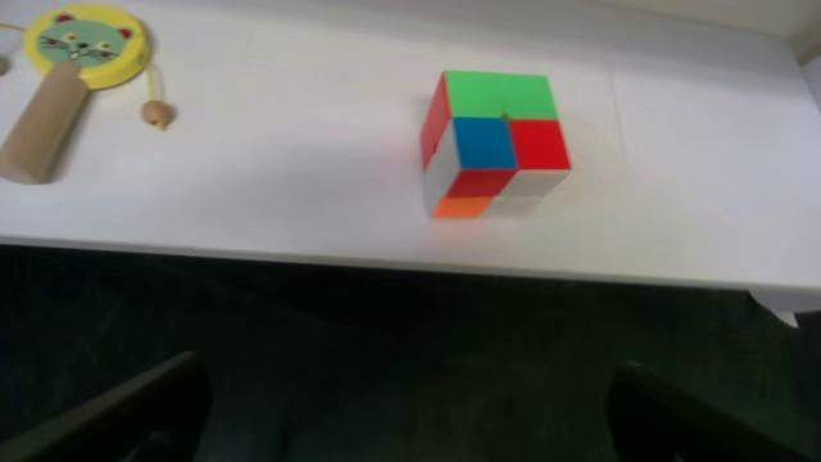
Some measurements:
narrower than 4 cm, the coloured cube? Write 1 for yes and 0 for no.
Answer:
0
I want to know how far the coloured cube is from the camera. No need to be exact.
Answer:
17 cm
